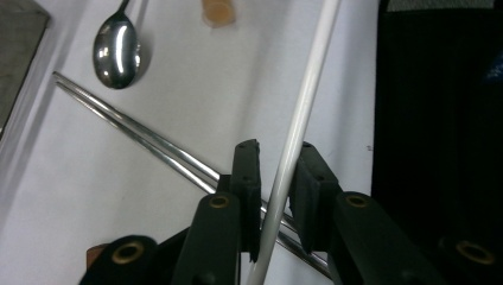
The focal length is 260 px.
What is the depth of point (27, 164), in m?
0.172
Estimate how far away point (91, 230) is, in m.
0.155
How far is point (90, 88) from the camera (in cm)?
18.2
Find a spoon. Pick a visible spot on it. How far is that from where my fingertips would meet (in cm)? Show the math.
Where the fingertips would meet: pixel (273, 159), depth ≈ 11.4 cm
Spoon: pixel (118, 54), depth ≈ 17.7 cm
Ahead = object depth - fingertip depth = 17.7 - 11.4 = 6.3 cm
Right of the fingertips ≈ -10.2 cm
Down from the fingertips ≈ -6.9 cm
Distance = √(ahead² + right² + down²) = √(6.3² + (-10.2)² + (-6.9)²) = 13.8 cm
